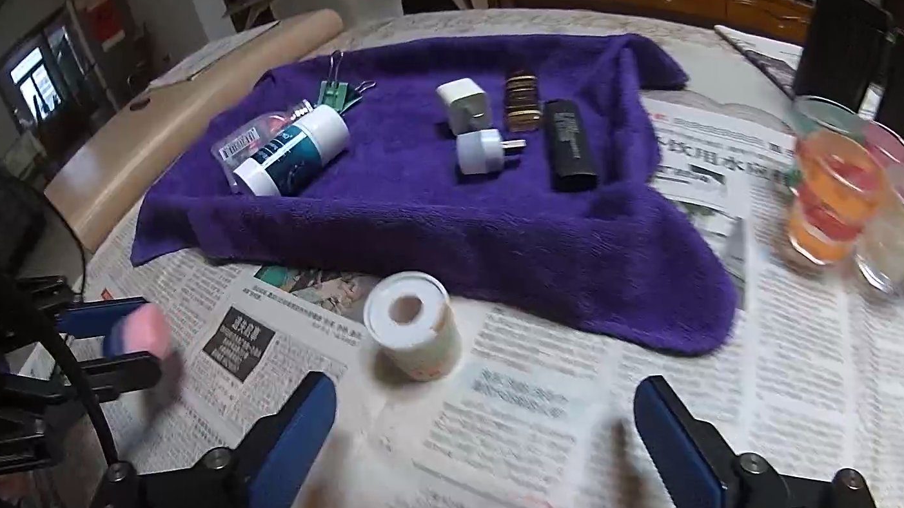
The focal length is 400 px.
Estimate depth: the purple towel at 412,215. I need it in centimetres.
14.8 centimetres
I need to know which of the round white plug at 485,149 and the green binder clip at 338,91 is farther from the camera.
The green binder clip
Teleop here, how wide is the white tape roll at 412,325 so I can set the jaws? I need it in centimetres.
2.8 centimetres
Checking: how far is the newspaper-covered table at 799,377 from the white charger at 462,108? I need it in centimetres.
22.2 centimetres
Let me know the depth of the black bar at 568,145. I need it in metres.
0.200 metres
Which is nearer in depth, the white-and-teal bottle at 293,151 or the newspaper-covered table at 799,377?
The newspaper-covered table
